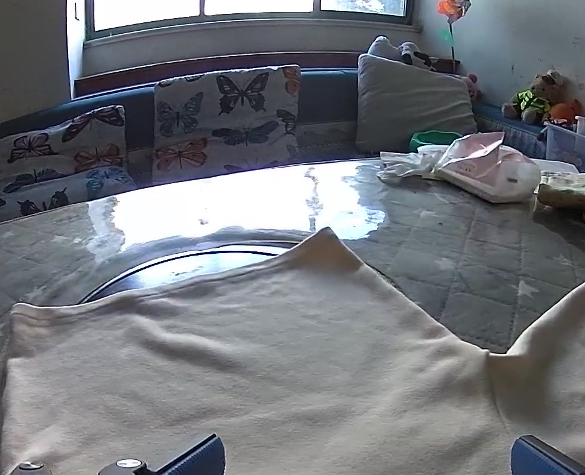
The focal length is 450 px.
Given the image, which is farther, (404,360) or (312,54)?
(312,54)

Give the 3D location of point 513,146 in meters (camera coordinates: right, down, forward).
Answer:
(0.970, -0.454, 1.838)

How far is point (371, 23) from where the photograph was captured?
2.643m

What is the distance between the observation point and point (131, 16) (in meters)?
2.338

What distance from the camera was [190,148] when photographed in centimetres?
175.1

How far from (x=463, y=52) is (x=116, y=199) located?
240.6 centimetres

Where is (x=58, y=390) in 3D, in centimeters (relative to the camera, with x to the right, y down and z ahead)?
(-15.1, 8.6, 24.3)

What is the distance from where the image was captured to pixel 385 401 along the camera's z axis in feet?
0.734

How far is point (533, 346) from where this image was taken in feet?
0.790

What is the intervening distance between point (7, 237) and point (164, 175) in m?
1.272

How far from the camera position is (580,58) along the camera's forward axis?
1.612 meters

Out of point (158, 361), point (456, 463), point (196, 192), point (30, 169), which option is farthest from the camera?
point (30, 169)

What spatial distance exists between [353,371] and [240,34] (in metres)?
2.533

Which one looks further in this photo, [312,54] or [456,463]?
[312,54]

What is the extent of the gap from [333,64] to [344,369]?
7.906ft

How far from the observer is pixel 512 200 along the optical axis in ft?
1.628

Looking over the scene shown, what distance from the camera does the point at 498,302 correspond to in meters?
0.311

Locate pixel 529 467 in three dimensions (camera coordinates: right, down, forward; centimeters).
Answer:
(6.6, 6.4, 10.2)

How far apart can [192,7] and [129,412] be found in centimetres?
272.7

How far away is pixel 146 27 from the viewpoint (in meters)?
2.342

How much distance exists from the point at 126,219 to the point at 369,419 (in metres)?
0.382

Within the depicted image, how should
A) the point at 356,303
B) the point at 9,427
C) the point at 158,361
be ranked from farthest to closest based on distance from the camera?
the point at 356,303
the point at 158,361
the point at 9,427

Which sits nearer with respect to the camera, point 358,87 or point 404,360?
point 404,360
